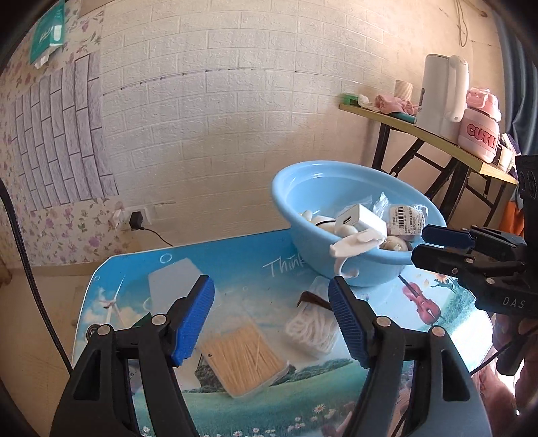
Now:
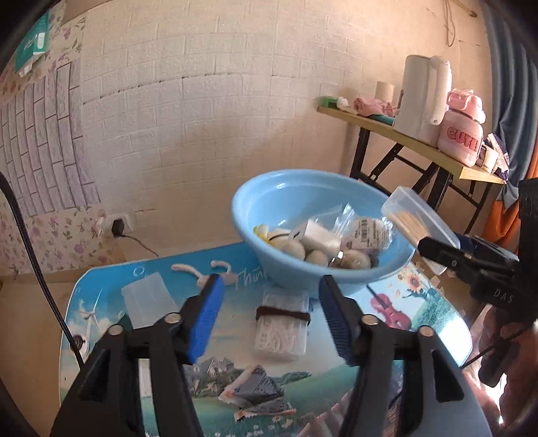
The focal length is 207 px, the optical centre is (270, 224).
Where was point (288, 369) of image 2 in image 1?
[330, 356]
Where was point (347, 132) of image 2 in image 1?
[367, 130]
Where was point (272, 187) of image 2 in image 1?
[308, 176]
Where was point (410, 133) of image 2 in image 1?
[431, 129]
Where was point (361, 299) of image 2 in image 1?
[394, 288]
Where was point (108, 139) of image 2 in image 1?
[129, 131]
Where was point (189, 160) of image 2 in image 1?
[212, 154]
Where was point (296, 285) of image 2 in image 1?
hidden
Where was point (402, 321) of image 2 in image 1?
[432, 309]
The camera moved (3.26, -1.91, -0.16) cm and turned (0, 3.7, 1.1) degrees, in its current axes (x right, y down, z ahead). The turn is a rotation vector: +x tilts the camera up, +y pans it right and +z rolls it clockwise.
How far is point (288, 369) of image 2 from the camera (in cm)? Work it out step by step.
Same point in image 1: (330, 356)
Lens distortion: too large to triangulate
Estimated depth ≈ 17.5 cm
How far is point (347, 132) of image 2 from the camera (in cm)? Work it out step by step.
Same point in image 1: (367, 130)
Lens distortion: too large to triangulate
Estimated depth ≈ 78.9 cm
